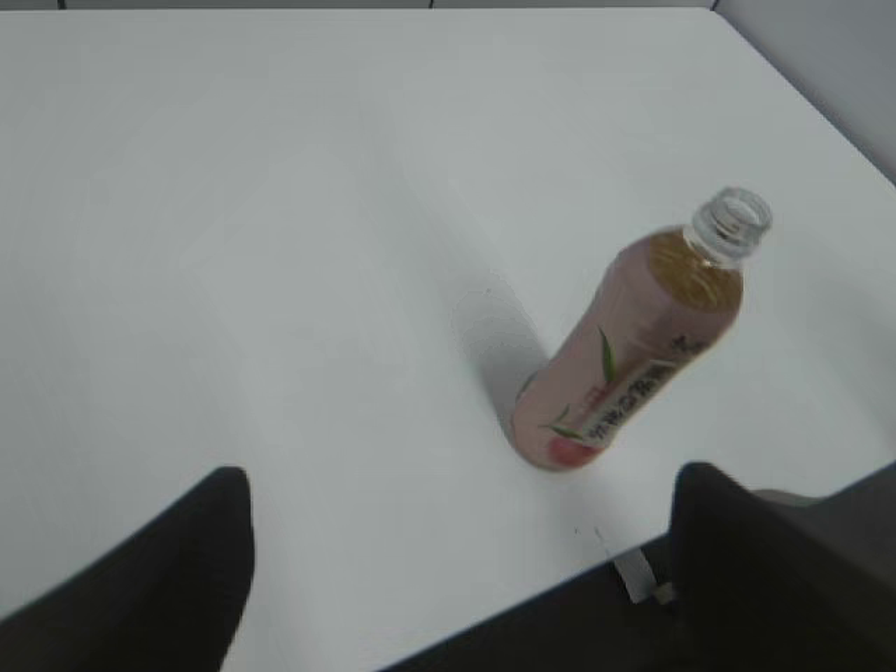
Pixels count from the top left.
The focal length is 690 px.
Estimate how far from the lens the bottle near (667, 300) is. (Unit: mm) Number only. 310
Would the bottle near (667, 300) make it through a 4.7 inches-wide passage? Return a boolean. true
